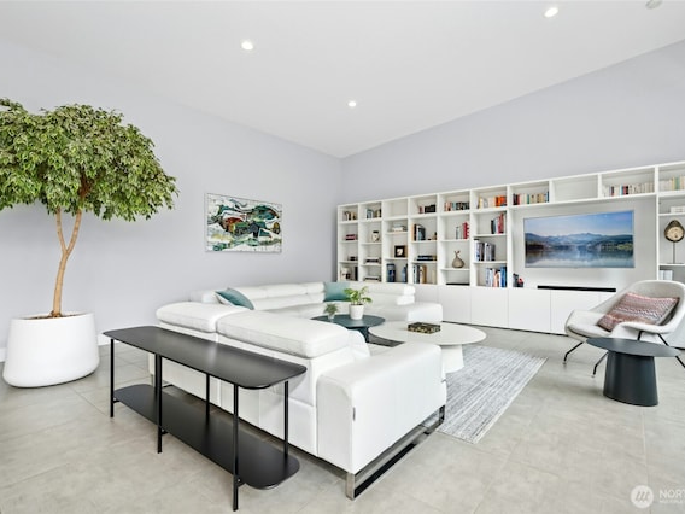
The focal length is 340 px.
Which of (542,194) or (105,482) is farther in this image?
(542,194)

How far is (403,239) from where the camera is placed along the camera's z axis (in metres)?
6.35

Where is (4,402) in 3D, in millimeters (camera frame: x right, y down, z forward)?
(-2470, 1063, 2616)

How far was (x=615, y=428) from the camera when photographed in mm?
2013

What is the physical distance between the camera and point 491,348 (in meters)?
3.85

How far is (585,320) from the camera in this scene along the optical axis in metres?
3.37

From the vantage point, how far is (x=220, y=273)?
5361 millimetres

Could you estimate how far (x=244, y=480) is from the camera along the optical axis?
4.66 ft

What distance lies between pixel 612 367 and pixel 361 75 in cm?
401

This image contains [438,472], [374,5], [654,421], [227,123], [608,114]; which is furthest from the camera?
[227,123]

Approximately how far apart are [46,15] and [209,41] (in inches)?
55.2

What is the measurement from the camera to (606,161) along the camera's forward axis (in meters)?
4.31

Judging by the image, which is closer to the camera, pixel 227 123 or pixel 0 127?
pixel 0 127

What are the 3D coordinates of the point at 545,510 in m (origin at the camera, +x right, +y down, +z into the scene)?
(0.83, 1.03, 1.36)

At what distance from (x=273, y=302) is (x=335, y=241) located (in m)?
2.87

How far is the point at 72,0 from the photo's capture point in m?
3.11

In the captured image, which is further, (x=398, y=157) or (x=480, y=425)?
(x=398, y=157)

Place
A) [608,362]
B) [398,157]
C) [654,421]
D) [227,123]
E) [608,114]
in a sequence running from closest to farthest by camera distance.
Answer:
[654,421] → [608,362] → [608,114] → [227,123] → [398,157]

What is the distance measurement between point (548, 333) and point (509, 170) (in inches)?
95.8

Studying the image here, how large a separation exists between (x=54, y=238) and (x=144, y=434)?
3.00 metres

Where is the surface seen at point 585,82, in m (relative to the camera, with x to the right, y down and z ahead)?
(3.24, -2.32, 4.45)

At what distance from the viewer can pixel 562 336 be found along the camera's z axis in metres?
4.36

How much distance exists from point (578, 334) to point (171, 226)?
5.02m
